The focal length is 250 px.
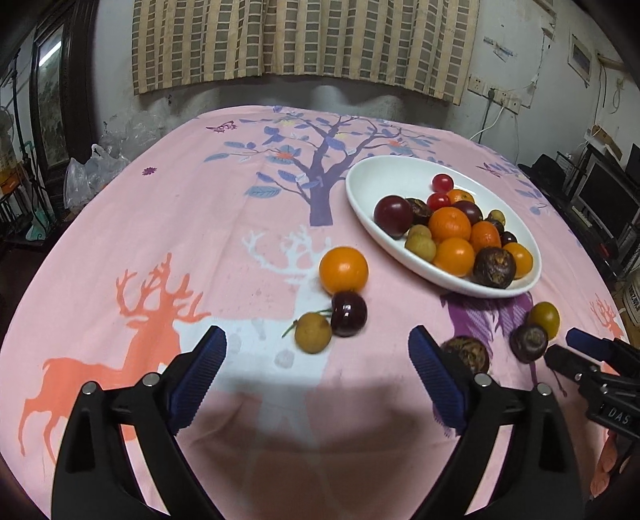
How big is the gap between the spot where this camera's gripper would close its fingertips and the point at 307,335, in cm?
1.9

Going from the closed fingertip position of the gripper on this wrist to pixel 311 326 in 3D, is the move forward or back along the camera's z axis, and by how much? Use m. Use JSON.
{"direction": "forward", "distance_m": 0.019}

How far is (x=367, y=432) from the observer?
0.397 ft

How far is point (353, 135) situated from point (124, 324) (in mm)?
468

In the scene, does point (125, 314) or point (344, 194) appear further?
point (344, 194)

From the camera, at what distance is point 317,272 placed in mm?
207

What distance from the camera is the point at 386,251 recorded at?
0.729 feet

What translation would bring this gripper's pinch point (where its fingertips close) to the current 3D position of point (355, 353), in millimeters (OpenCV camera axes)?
(27, 26, 29)

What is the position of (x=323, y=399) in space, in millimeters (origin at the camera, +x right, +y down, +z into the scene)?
(4, 84, 136)

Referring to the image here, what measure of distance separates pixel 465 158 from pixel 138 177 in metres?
0.663

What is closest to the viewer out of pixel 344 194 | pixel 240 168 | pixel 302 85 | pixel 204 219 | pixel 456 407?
pixel 456 407

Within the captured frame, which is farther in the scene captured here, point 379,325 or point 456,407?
point 379,325

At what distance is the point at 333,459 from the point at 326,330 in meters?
0.082

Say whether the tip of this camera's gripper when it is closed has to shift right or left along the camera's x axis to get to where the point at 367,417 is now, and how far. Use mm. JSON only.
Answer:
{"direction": "right", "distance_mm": 32}

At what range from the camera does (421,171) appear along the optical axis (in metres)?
0.328

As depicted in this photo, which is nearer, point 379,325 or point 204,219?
point 379,325

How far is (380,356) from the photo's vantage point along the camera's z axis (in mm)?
158

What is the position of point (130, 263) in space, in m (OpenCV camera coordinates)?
(-0.177, 0.000, 0.185)

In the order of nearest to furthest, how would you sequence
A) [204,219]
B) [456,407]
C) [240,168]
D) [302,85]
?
1. [456,407]
2. [204,219]
3. [240,168]
4. [302,85]

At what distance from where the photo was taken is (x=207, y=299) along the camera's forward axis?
175 mm

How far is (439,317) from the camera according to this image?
0.175m

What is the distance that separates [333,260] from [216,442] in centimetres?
14.6

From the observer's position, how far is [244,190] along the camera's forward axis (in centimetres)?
27.9

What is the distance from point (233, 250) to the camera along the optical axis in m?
0.211

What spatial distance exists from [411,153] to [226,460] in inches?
19.80

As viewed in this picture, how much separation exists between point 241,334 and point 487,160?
68.3 centimetres

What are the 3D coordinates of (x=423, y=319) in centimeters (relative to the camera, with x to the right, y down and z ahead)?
(8.3, 4.4, 17.6)
